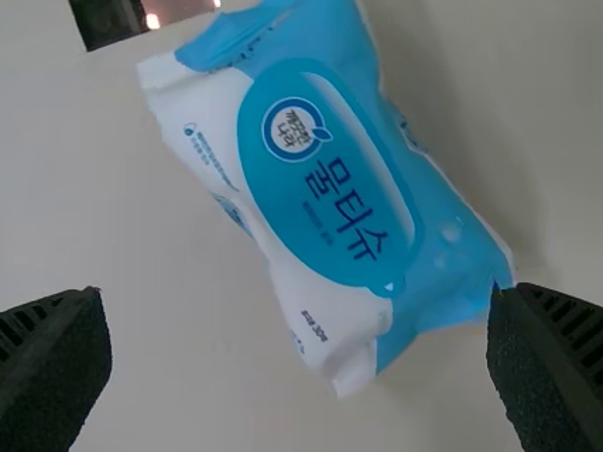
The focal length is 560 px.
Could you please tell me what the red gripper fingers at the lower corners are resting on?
The gripper fingers are actually black or dark grey, not red, and they don't appear to be resting on anything.
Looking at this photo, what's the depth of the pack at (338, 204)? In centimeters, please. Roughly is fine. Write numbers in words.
Eighteen centimetres
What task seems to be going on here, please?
Reaching to pick up an item
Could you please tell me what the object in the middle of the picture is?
It is a soft pack of wet wipes with Korean writing on it.
